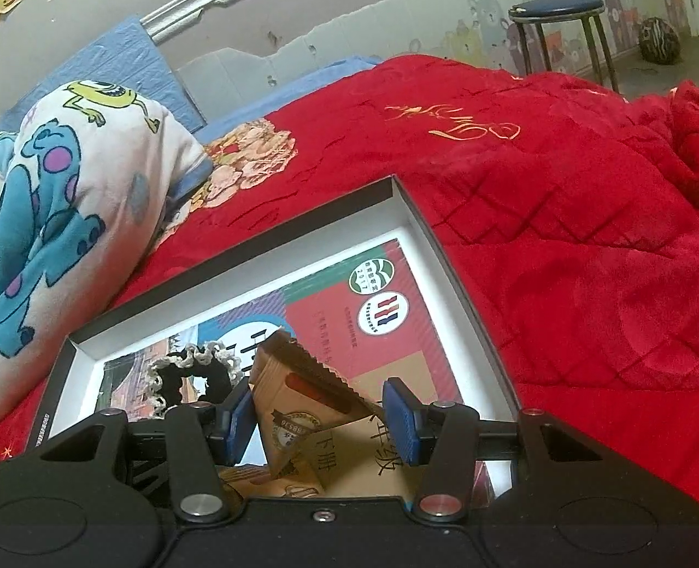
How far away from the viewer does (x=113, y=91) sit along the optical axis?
0.452 meters

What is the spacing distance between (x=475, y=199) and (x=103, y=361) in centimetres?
33.7

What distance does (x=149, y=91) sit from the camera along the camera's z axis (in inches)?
36.51

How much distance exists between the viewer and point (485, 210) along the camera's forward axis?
0.254 metres

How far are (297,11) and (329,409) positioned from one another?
118.1 centimetres

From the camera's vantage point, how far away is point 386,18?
1053mm

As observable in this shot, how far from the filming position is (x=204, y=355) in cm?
18.9

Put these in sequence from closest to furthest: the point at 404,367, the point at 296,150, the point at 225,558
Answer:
the point at 225,558
the point at 404,367
the point at 296,150

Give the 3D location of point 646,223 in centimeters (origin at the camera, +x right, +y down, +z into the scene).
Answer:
(17.0, -3.4, 18.6)

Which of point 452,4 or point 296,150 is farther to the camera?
point 452,4

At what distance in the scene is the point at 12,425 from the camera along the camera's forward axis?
30.9 centimetres

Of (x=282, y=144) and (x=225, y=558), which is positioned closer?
(x=225, y=558)

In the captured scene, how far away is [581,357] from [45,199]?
0.472 m

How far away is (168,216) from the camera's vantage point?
0.528 meters

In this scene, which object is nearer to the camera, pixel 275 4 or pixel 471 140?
pixel 471 140

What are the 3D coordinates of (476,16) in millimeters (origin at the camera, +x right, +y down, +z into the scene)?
(450, -909, 1127)

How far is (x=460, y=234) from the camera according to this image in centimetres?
25.7

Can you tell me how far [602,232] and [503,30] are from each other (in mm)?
1381

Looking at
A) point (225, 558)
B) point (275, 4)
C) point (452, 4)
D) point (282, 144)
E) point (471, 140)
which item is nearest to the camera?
point (225, 558)

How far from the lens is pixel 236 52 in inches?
38.40

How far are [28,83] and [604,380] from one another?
4.398ft

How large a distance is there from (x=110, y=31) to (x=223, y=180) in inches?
30.63

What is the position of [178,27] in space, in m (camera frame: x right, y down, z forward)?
(-0.455, -0.708, 0.881)
